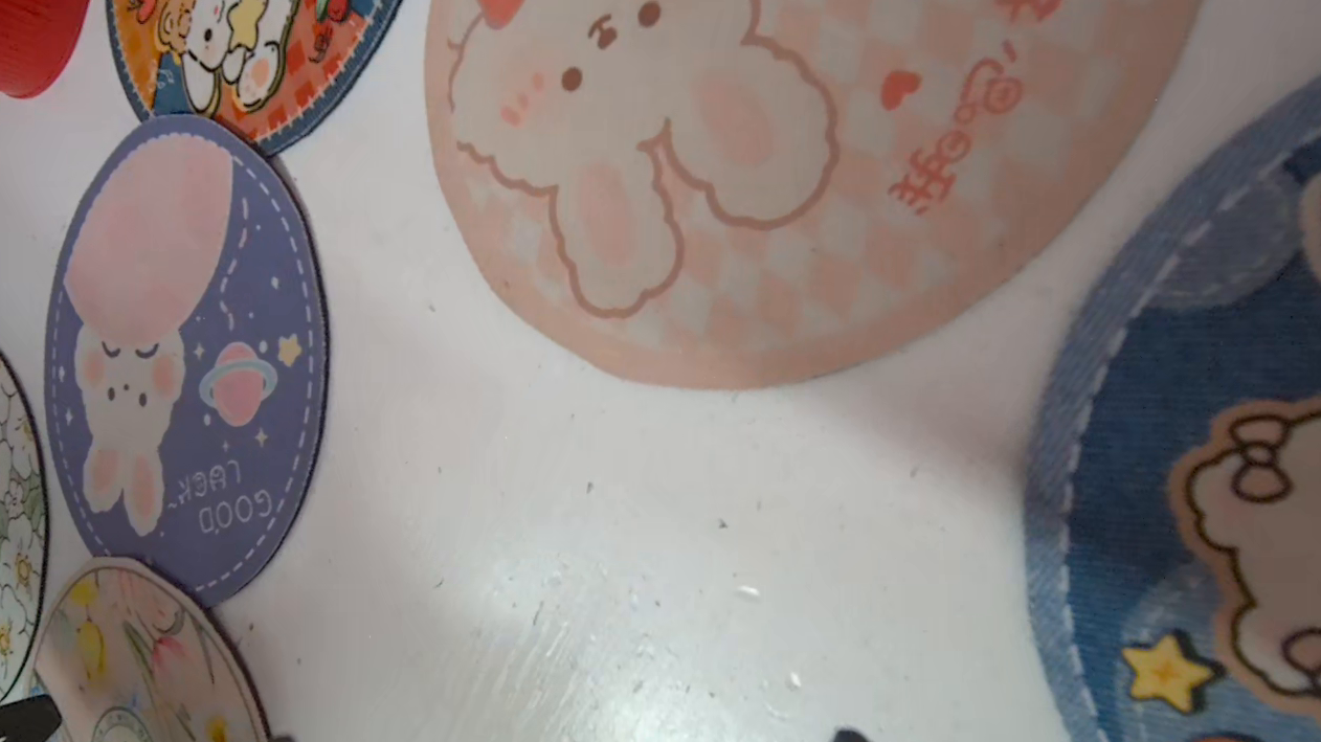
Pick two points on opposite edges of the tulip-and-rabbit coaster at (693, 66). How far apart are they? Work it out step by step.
True size ≈ 18.1 cm
Opposite edges: (426, 66), (1172, 66)
Size in pixels = 1172 − 426 = 746 px
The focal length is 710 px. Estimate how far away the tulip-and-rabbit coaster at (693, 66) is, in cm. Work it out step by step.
Distance from the camera = focal length × true size / size in pixels = 710 × 18.1 / 746 = 17.2 cm
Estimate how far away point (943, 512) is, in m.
0.146
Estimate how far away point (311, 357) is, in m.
0.237
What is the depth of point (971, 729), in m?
0.142
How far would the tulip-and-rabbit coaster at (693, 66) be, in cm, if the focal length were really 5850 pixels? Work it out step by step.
Distance from the camera = focal length × true size / size in pixels = 5850 × 18.1 / 746 = 141.9 cm
